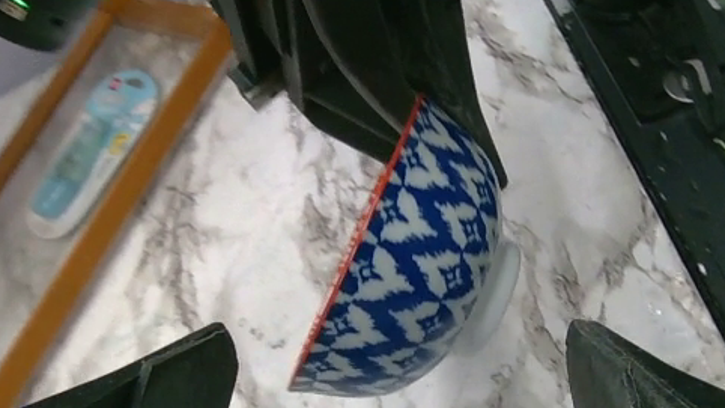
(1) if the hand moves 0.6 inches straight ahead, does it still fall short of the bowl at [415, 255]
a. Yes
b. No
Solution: a.
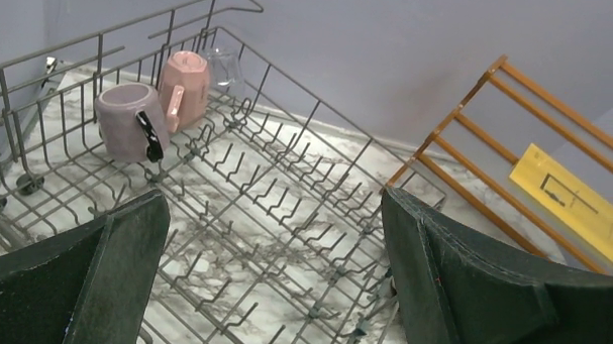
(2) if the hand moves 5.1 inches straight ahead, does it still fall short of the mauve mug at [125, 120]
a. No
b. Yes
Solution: b.
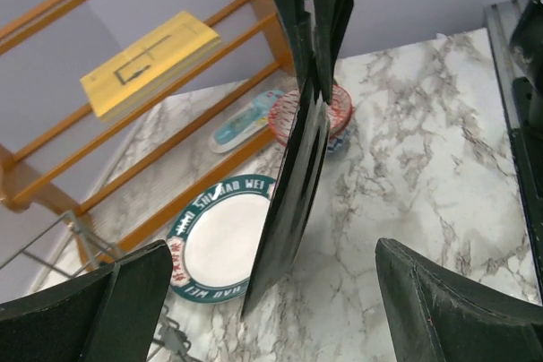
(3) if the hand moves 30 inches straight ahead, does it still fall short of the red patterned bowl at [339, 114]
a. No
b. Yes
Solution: a.
